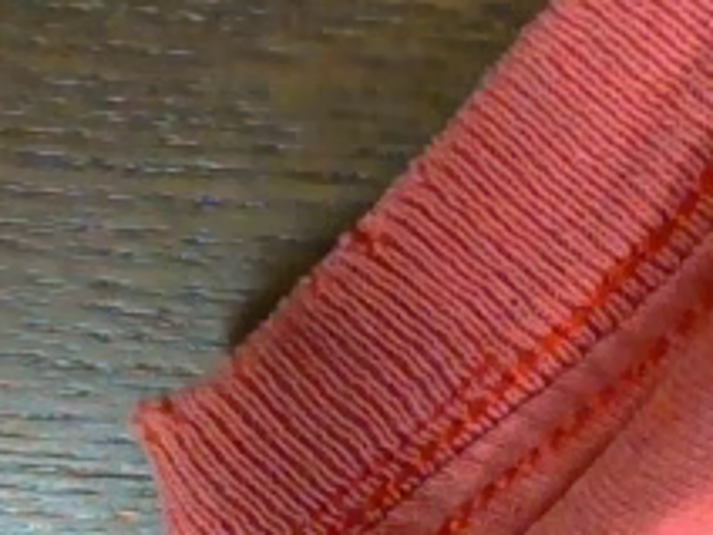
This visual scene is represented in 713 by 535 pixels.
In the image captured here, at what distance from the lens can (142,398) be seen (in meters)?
0.094

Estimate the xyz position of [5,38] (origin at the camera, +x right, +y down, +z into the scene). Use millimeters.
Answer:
(-25, -17, 88)

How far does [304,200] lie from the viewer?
0.085 metres

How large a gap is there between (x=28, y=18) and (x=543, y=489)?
0.172 ft

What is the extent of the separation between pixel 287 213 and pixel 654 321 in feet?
0.095

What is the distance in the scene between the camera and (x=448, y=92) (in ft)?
0.262

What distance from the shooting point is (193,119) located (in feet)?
0.281

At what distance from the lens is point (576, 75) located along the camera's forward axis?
76mm

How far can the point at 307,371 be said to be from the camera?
0.088 metres

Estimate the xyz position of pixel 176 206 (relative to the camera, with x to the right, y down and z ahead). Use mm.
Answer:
(-13, -4, 88)

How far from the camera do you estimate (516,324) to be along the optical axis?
0.082 meters

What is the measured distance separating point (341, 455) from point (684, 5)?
0.140 ft

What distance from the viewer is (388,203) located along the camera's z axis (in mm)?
83

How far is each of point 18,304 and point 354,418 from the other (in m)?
0.029

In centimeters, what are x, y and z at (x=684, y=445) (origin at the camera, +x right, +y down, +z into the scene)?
(2.5, 1.3, 8.0)

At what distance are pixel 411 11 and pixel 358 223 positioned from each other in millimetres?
16

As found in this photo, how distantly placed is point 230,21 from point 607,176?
2.9cm

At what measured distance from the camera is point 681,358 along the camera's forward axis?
0.080 m
